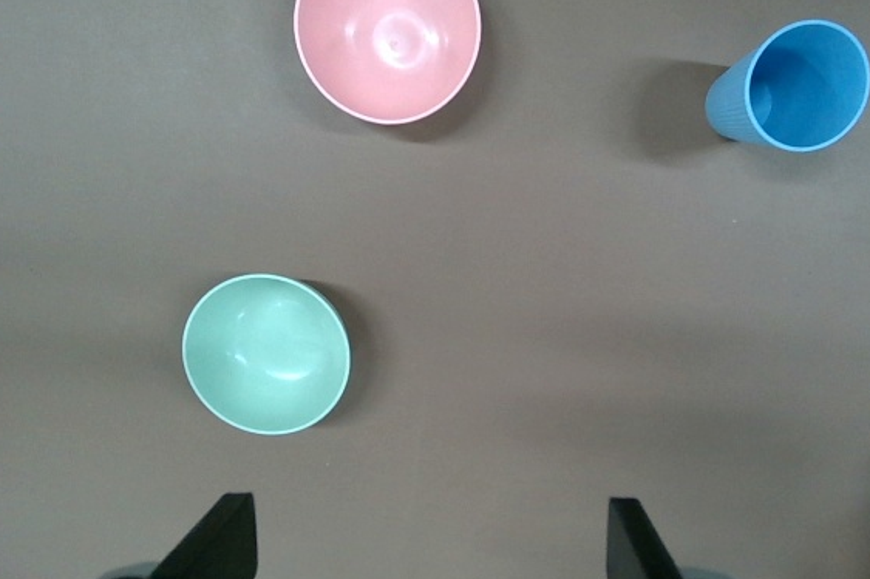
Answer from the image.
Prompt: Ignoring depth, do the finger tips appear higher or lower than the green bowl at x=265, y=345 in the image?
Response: Lower.

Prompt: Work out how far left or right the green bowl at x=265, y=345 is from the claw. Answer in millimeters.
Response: left 172

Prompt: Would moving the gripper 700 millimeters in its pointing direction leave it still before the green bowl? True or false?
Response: False.

